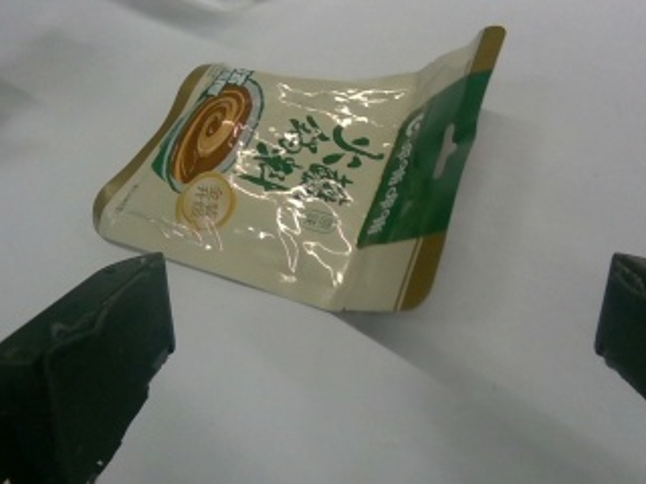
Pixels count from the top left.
### Estimate depth: point 200,384.
16.6 centimeters

### Need depth of the pouch at 307,168 from the camera.
19.7 centimeters

### Estimate the camera's range to point 150,196.
21.0 centimeters

### which one is more distant point 445,303 or point 479,158
point 479,158

### Camera distance of point 630,85?
19.1 centimeters

